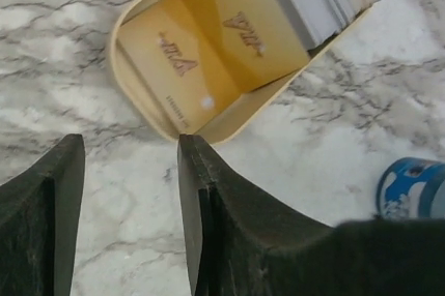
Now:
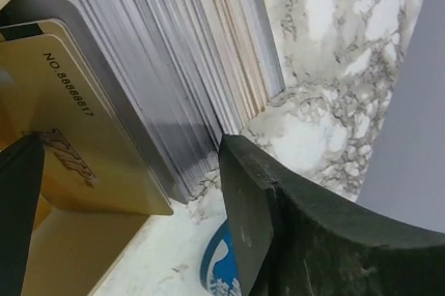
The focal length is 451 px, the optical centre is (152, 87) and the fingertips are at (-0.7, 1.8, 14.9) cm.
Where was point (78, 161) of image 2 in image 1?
[252, 35]
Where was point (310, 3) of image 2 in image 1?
out of view
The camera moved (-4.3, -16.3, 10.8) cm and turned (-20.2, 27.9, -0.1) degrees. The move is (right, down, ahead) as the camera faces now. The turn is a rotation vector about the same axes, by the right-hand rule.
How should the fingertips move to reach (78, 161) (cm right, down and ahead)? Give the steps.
Match in image 1: (252, 35)
Lens distortion: small
Without the rotation = (252, 35) rotated by (20.2, -27.9, 0.1) degrees = (24, -146)
Shift in y = -146 - 161 = -307 px
Pixels from centre = -146 - 87 = -233 px
Depth = (focal length * move down - pixels from centre * move ahead) / shift = (451 * (-16.3) - (-233) * 10.8) / (-307) = (-7351.3 - (-2516.4)) / (-307) = -4834.9 / (-307) = 15.7 cm
Right of the camera = (x - centre x) * depth / focal length = (78 - 152) * 15.7 / 451 = -2.6 cm
Down from the camera = (y - centre y) * depth / focal length = (161 - 87) * 15.7 / 451 = 2.6 cm
Offset = (right, down, depth) - fingertips = (-2.6, 2.6, 15.7) - (-0.7, 1.8, 14.9) = (-1.9, 0.8, 0.8) cm
Between the fingers? maybe
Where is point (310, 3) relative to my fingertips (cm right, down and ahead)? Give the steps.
Match in image 1: out of view, so can't triangulate
Depth ~ 27.9 cm
Right of the camera = (x - centre x) * depth / focal length = (310 - 152) * 27.9 / 451 = 9.8 cm
Down from the camera = (y - centre y) * depth / focal length = (3 - 87) * 27.9 / 451 = -5.2 cm
Offset = (right, down, depth) - fingertips = (9.8, -5.2, 27.9) - (-0.7, 1.8, 14.9) = (10.5, -7.0, 13.0) cm
Between the fingers? no
